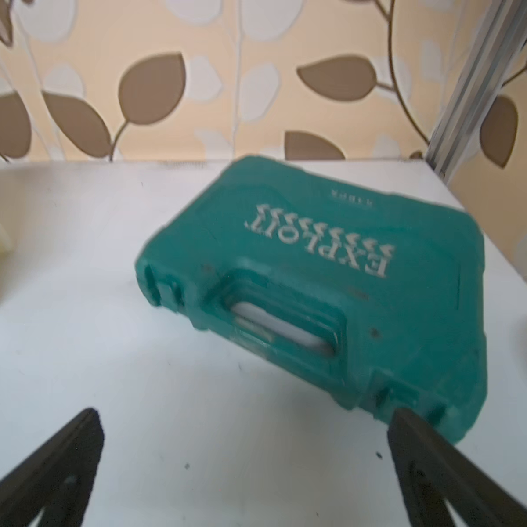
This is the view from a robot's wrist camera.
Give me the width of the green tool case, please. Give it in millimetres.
Roughly 236 mm.
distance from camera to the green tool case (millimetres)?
Roughly 218 mm.
